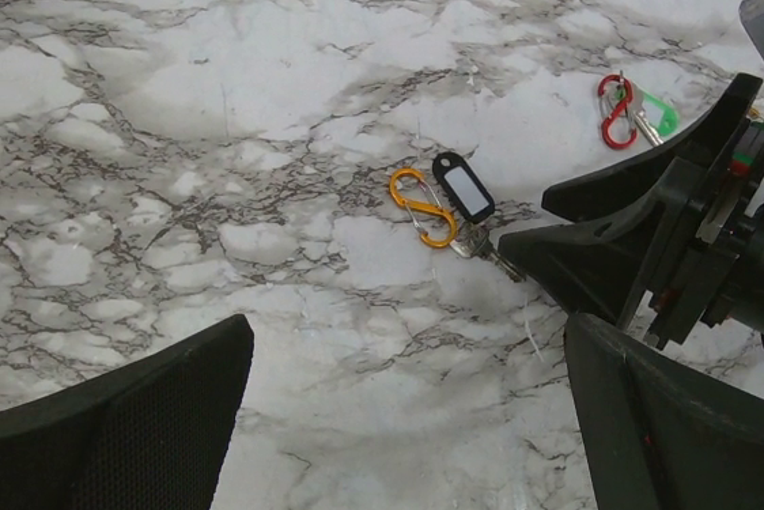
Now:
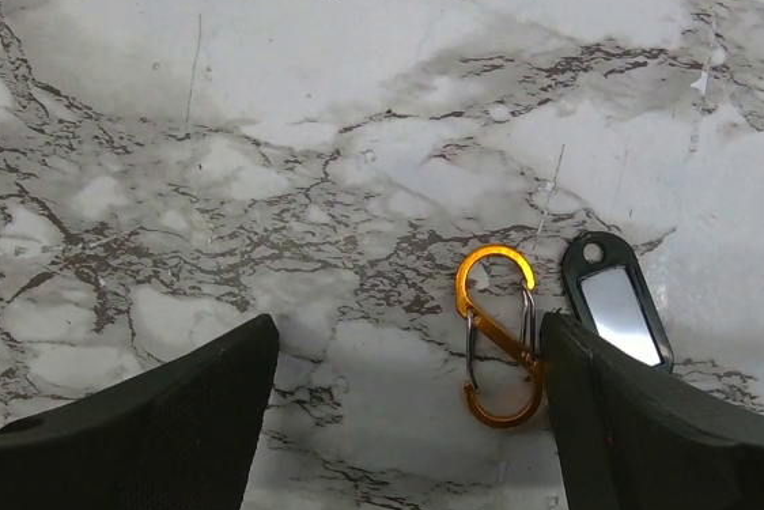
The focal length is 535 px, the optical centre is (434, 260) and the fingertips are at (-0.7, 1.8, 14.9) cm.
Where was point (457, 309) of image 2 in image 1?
[394, 201]
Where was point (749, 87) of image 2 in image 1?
[491, 80]
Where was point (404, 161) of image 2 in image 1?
[346, 137]
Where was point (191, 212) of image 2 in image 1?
[241, 181]
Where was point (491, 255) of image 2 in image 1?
[402, 173]
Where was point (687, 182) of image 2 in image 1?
[477, 124]
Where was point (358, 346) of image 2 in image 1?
[347, 229]
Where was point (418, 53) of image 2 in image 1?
[338, 86]
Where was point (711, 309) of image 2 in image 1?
[504, 177]
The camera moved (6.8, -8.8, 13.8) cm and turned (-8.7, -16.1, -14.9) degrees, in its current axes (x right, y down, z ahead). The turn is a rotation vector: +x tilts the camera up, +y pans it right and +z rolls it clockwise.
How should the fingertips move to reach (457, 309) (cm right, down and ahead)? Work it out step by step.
In image 1: (394, 201)
Lens distortion: small
With the camera's turn undone = (394, 201) rotated by (8.7, 16.1, 14.9) degrees = (574, 126)
Shift in y = 126 - 309 = -183 px
Pixels from centre = 126 - 260 = -134 px
Depth = (focal length * move down - pixels from centre * move ahead) / shift = (535 * (-8.8) - (-134) * 13.8) / (-183) = (-4708 - (-1849.2)) / (-183) = -2858.8 / (-183) = 15.6 cm
Right of the camera = (x - centre x) * depth / focal length = (457 - 434) * 15.6 / 535 = 0.7 cm
Down from the camera = (y - centre y) * depth / focal length = (309 - 260) * 15.6 / 535 = 1.4 cm
From the fingertips = (right, down, depth) - fingertips = (0.7, 1.4, 15.6) - (-0.7, 1.8, 14.9) = (1.4, -0.4, 0.7) cm
If I closed now, would that point be between the fingertips? maybe
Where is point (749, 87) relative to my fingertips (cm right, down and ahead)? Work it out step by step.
In image 1: (491, 80)
Lens distortion: small
With the camera's turn undone = (491, 80) rotated by (8.7, 16.1, 14.9) degrees = (726, 9)
Shift in y = 9 - 87 = -78 px
Pixels from centre = 9 - 260 = -251 px
Depth = (focal length * move down - pixels from centre * move ahead) / shift = (535 * (-8.8) - (-251) * 13.8) / (-78) = (-4708 - (-3463.8)) / (-78) = -1244.2 / (-78) = 16.0 cm
Right of the camera: about 9.6 cm
Down from the camera: about -5.2 cm
From the fingertips = (right, down, depth) - fingertips = (9.6, -5.2, 16.0) - (-0.7, 1.8, 14.9) = (10.3, -7.0, 1.1) cm
If I closed now, would that point be between the fingertips? no
